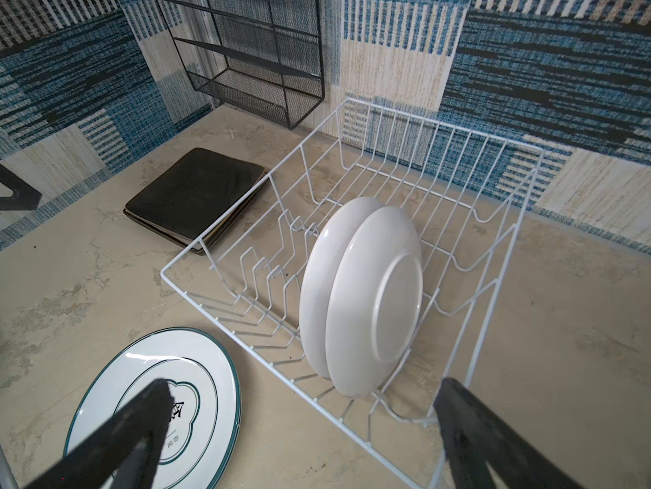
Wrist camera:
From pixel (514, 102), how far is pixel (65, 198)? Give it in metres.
Somewhere around 0.931 m.
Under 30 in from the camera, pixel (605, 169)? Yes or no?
Yes.
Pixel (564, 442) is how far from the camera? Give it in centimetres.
The camera is 32.1 cm from pixel (564, 442).
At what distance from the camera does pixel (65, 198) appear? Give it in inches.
Somewhere near 23.7 in.
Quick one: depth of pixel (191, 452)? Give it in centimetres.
It's 30.2 cm away.
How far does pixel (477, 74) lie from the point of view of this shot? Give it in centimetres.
It's 45.4 cm away.
